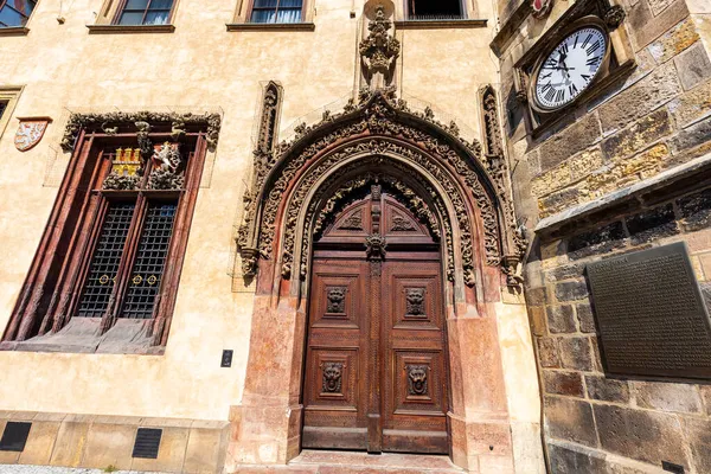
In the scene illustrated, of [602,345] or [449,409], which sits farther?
[449,409]

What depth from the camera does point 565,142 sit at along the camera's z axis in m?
4.29

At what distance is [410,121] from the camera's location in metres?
5.50

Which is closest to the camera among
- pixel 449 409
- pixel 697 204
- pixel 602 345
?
pixel 697 204

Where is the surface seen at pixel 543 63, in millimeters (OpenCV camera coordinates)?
(2637, -2438, 4762)

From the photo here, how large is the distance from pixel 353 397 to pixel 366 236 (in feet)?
7.73

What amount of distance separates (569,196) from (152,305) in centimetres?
604

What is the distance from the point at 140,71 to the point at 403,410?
7340mm

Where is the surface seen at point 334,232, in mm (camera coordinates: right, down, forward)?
(-335, -67, 5484)

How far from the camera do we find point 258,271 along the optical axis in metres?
4.84

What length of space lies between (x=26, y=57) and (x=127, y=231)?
14.2 feet

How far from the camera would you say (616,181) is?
3670 mm

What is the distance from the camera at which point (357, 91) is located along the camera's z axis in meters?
5.97

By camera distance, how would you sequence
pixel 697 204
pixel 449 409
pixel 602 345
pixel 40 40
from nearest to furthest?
pixel 697 204, pixel 602 345, pixel 449 409, pixel 40 40

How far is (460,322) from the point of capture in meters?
4.60

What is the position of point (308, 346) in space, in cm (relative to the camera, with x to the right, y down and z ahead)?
(-68, 159, 492)

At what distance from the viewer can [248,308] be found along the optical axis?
471 cm

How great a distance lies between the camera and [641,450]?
312 centimetres

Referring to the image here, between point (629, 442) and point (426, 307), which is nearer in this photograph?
point (629, 442)

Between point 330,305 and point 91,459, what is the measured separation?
11.1ft

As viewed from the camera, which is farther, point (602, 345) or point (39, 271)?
point (39, 271)

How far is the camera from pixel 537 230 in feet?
14.5

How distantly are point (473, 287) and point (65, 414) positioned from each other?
5608 millimetres
